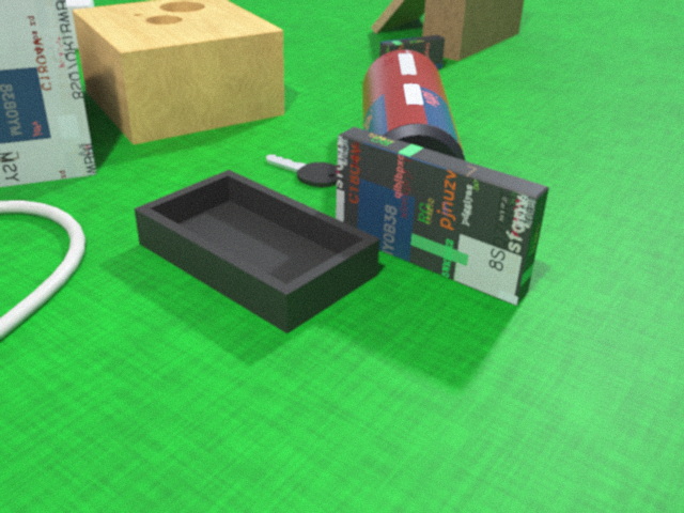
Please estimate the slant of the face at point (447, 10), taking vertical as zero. Roughly 0°.
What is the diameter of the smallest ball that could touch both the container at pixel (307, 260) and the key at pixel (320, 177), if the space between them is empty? Roughly 0.04 m.
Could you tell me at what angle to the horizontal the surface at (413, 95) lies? Roughly 1°.
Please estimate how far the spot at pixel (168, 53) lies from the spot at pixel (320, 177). Roughly 0.13 m.
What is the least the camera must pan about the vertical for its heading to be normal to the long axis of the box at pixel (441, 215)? Roughly 37°.
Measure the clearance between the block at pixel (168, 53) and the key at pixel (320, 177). Roughly 0.06 m.
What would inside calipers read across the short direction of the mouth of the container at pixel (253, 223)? Roughly 0.05 m.
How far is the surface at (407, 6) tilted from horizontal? Roughly 51°.
